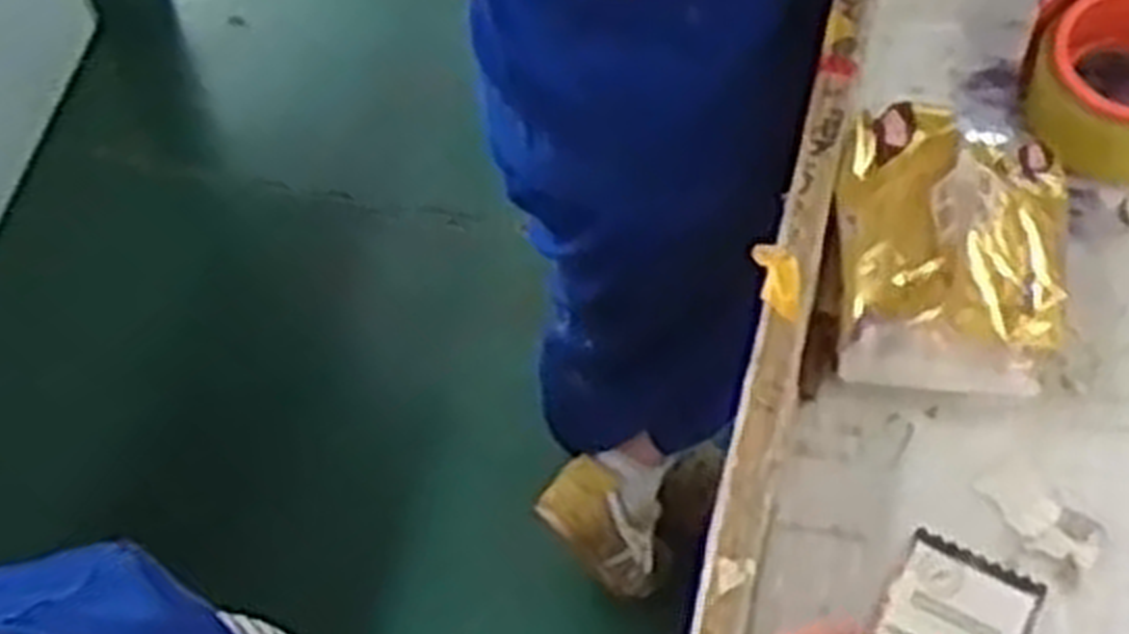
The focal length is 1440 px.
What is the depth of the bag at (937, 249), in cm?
71.7
